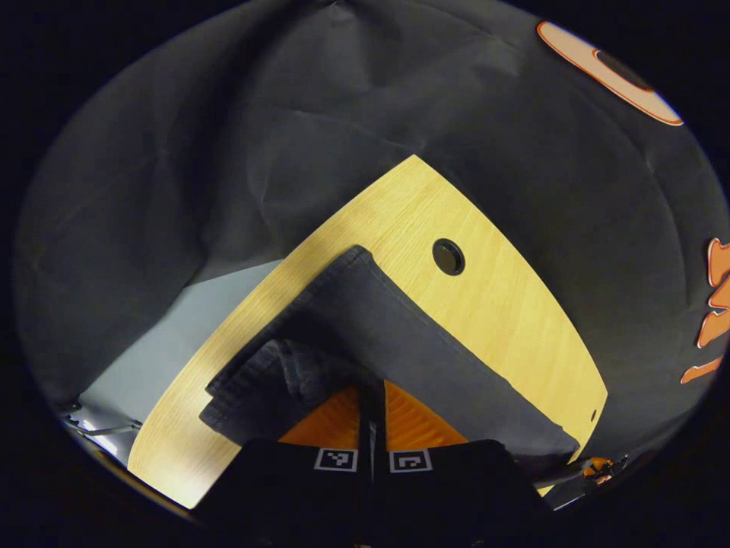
closer one? the surface at column 421, row 431 / the surface at column 272, row 406
A) the surface at column 421, row 431
B) the surface at column 272, row 406
A

Estimate the camera's range to the surface at column 274, row 358.
A) 4in
B) 1in
C) 2in
D) 7in
D

What is the distance between the surface at column 322, row 460 and the surface at column 300, row 313, measured point to point?
A) 6in
B) 44in
C) 12in
D) 23in
A

Checking: how far is the surface at column 300, row 313 from my camera right now?
A) 16in
B) 8in
C) 11in
B

